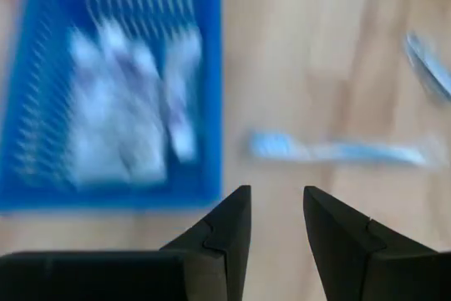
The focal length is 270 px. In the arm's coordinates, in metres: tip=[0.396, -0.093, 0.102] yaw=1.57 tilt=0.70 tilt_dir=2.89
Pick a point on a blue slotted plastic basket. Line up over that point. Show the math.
Blue slotted plastic basket: pixel (32, 186)
Spot straight below the gripper: (240, 221)
Gap right in the image ≈ -0.123 m
Gap up in the image ≈ 0.014 m
Image right, in the arm's axes = (cos(yaw), sin(yaw)) = (cos(1.57), sin(1.57)) = (0.001, 1.000)
Image up, in the arm's axes = (-sin(yaw), cos(yaw)) = (-1.000, 0.001)
Move = gap right * image right + gap up * image up = -0.123 * (0.001, 1.000) + 0.014 * (-1.000, 0.001) = (-0.014, -0.123) m
New position = tip + move = (0.396, -0.093) + (-0.014, -0.123) = (0.382, -0.216) m
Distance to move = sqrt((-0.014)^2 + (-0.123)^2) = 0.124 m
Lined up already (within 0.02 m)? 0.124 >= 0.02, so no
